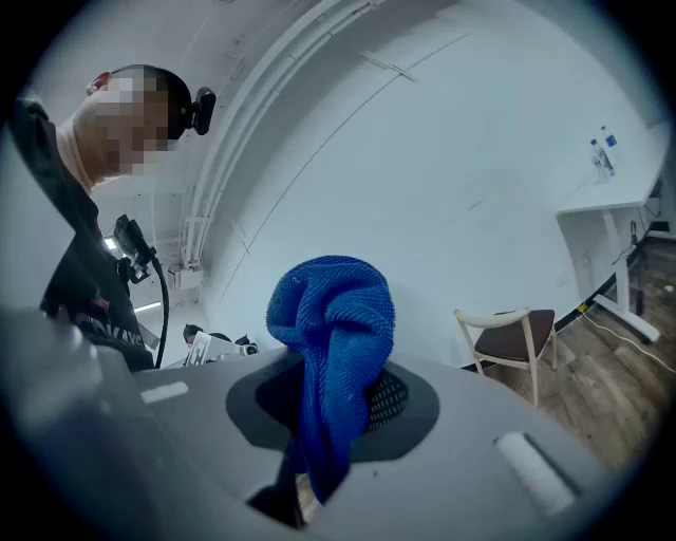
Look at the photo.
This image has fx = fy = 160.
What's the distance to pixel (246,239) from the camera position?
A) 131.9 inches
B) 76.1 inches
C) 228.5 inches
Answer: B
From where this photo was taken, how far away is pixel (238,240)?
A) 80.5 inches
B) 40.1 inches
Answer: A
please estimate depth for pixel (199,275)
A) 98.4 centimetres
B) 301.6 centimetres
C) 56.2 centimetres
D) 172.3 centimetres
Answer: B
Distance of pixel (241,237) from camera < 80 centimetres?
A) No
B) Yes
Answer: A
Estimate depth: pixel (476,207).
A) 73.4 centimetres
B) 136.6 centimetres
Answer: A
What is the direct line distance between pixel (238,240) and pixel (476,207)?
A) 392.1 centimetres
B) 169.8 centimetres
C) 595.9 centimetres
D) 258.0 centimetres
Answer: D
